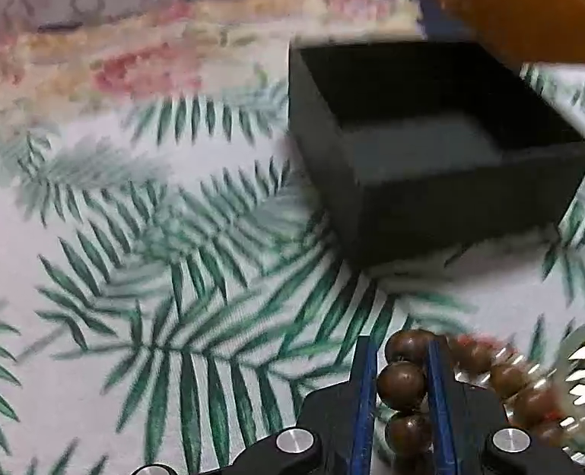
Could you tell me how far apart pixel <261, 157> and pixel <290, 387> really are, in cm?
roughly 14.4 cm
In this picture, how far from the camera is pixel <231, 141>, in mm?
I'd estimate 286 mm.
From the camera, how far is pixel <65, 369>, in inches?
7.2 in.
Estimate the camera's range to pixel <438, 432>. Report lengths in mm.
Depth: 82 mm.
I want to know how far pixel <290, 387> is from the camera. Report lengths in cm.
Approximately 17.8 cm.
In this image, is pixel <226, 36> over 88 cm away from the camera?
Yes
